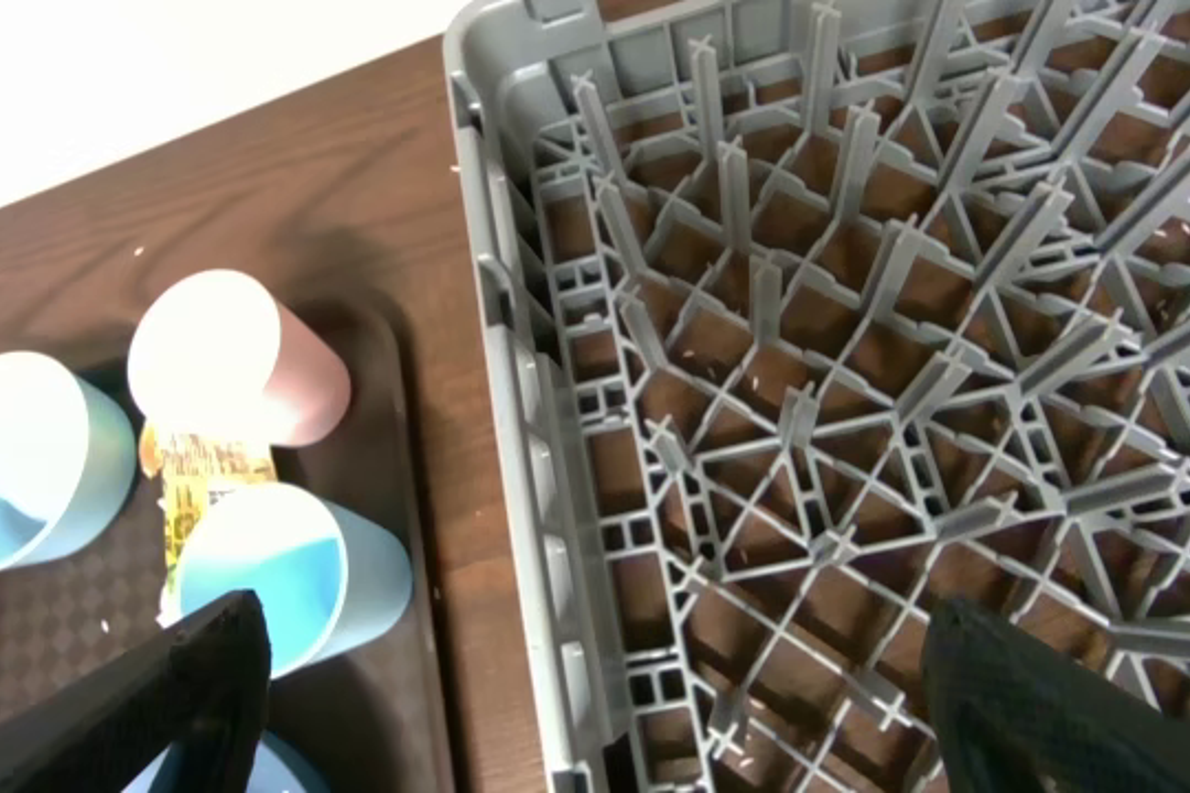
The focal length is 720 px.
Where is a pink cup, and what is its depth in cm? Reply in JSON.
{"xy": [239, 375], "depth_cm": 31.2}
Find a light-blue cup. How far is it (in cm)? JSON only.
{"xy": [23, 450], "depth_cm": 42.1}
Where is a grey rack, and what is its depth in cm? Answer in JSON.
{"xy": [893, 243], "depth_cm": 27.2}
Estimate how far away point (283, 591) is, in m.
0.33
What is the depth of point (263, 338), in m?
0.32
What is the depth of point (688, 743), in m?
0.30
